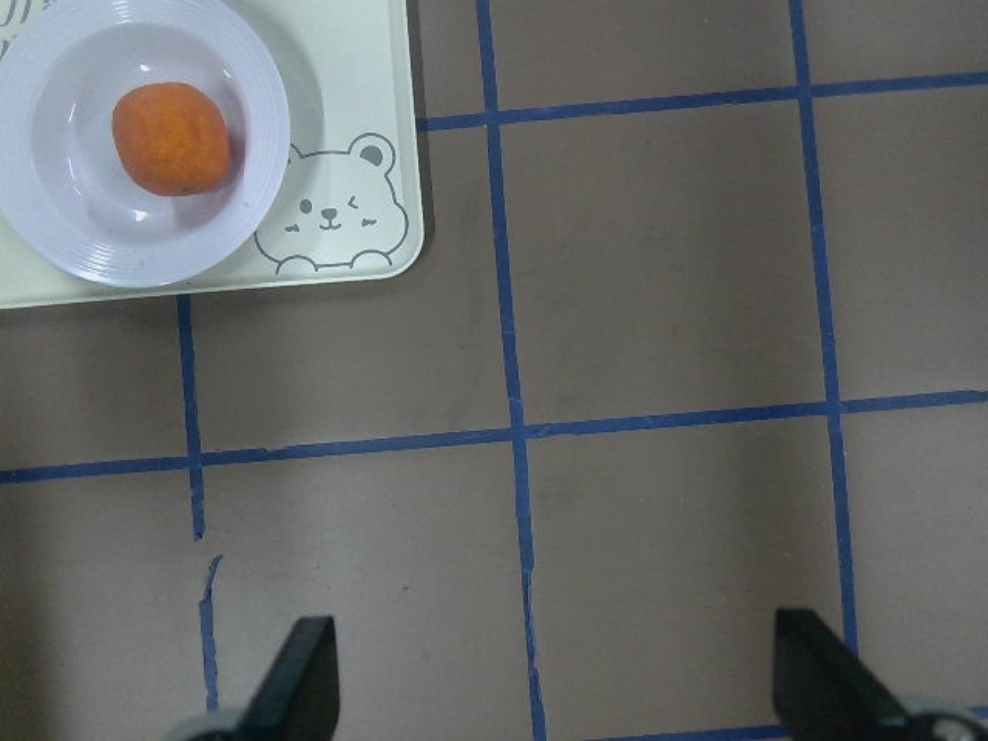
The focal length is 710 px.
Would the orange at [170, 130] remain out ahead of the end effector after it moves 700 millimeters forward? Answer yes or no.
No
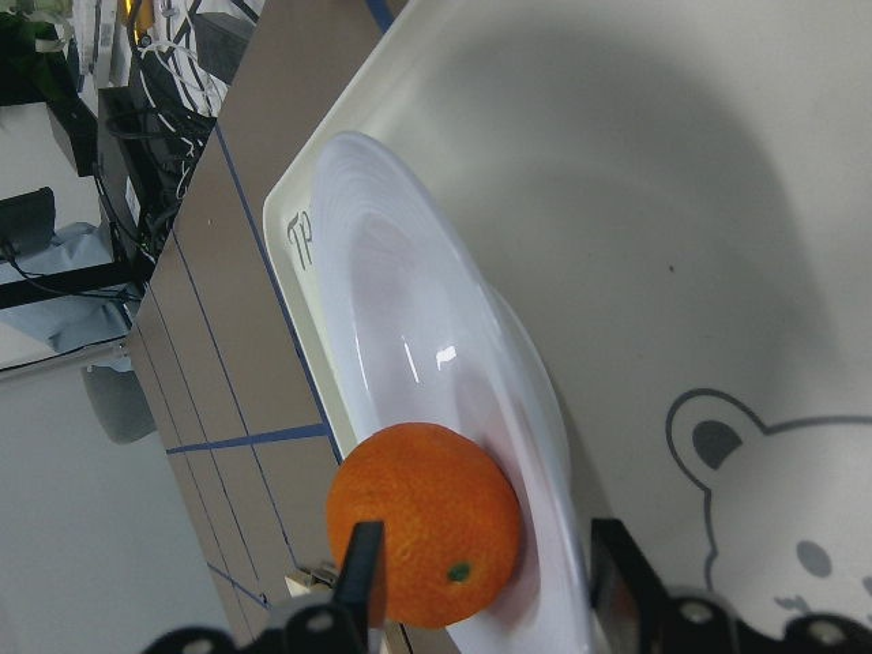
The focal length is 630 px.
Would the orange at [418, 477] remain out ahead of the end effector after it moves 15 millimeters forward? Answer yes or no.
Yes
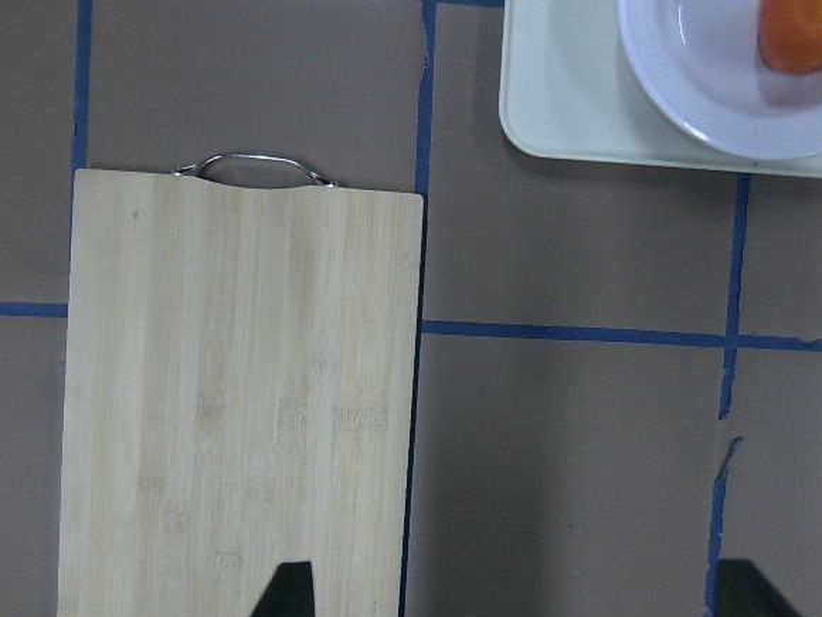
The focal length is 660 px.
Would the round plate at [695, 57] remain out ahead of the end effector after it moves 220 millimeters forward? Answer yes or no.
Yes
